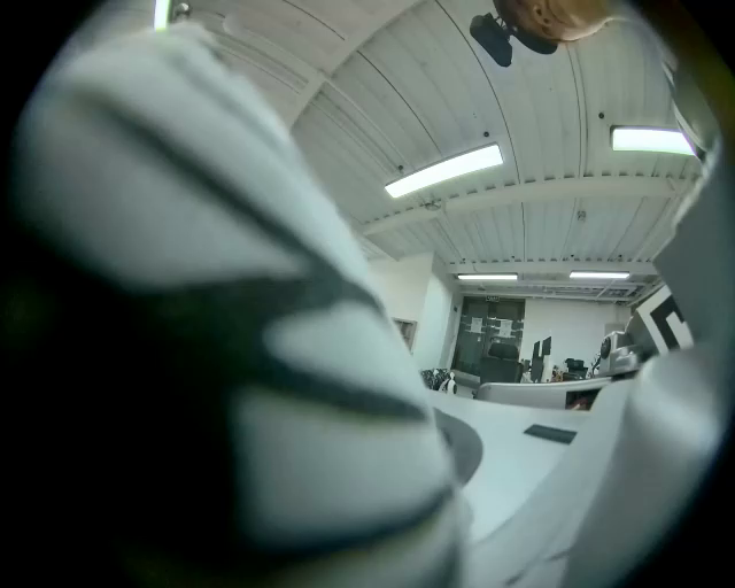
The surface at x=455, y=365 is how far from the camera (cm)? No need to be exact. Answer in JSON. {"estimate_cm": 457}
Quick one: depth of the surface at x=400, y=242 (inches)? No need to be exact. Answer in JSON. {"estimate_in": 139}
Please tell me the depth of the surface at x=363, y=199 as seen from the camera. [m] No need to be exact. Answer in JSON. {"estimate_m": 2.50}
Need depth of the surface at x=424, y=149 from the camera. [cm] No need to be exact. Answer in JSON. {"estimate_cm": 146}
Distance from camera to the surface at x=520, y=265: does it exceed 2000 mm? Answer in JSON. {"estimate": true}
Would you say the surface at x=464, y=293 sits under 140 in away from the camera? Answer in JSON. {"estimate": false}
